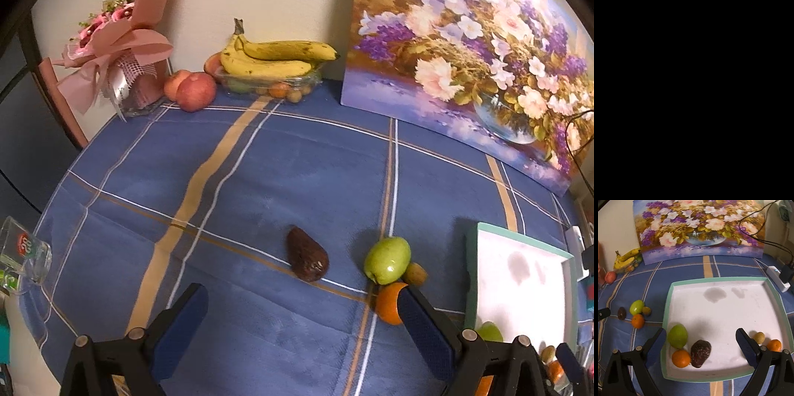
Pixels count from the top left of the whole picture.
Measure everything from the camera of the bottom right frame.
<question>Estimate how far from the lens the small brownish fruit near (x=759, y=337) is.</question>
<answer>14.0 centimetres</answer>
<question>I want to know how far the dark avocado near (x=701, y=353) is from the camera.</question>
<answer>13.6 centimetres</answer>
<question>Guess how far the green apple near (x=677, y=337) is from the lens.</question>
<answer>15.2 centimetres</answer>
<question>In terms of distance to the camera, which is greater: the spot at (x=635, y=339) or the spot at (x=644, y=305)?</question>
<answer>The spot at (x=644, y=305)</answer>
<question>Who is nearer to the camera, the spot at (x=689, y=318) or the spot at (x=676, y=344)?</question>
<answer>The spot at (x=676, y=344)</answer>
